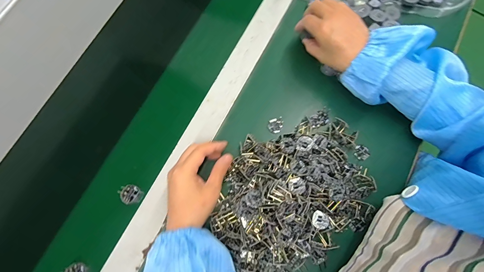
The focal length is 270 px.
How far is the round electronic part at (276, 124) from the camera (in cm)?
44.5
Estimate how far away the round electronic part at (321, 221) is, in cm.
38.2
